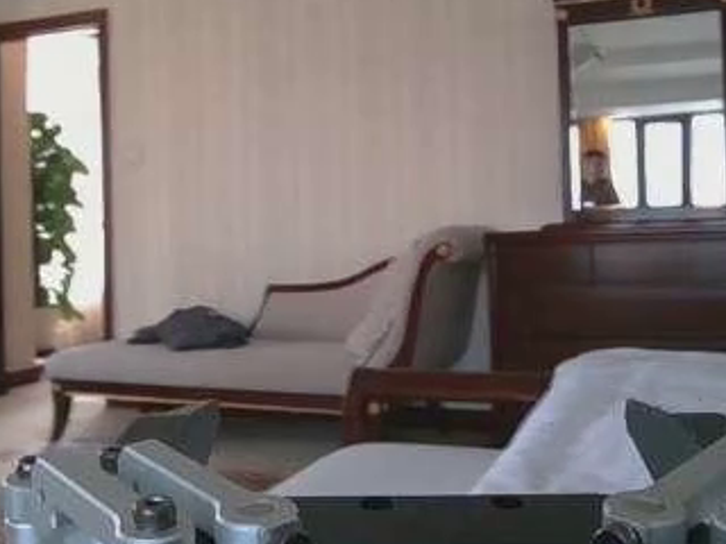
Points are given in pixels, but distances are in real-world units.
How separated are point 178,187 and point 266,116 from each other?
593mm

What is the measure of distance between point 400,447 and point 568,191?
2.084 metres

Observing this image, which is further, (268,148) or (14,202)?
(14,202)

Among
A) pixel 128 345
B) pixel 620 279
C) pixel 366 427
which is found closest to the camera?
pixel 366 427

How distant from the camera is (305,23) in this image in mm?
4158

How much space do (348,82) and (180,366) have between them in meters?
1.485

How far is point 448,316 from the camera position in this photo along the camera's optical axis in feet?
11.486

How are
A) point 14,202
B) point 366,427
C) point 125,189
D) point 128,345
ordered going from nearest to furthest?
point 366,427, point 128,345, point 125,189, point 14,202

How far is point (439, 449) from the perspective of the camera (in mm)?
1865

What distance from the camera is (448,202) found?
12.973 feet

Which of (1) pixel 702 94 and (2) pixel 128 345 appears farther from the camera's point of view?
(2) pixel 128 345

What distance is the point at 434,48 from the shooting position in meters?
3.934

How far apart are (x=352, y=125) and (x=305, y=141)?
0.251m

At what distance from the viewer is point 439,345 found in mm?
3502

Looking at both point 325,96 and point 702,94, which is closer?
point 702,94

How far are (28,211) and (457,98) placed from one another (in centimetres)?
272.9

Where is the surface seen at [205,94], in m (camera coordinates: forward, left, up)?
(4.377, 0.775, 0.881)

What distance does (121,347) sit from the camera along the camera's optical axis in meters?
3.918

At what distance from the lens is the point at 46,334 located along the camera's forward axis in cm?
560.2

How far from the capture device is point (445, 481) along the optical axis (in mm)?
1619

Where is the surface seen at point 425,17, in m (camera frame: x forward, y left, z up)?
(3.939, -0.281, 1.145)

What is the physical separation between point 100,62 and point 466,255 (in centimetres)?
239.8

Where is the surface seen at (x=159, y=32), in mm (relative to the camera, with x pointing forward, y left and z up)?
(4457, 1022, 1210)
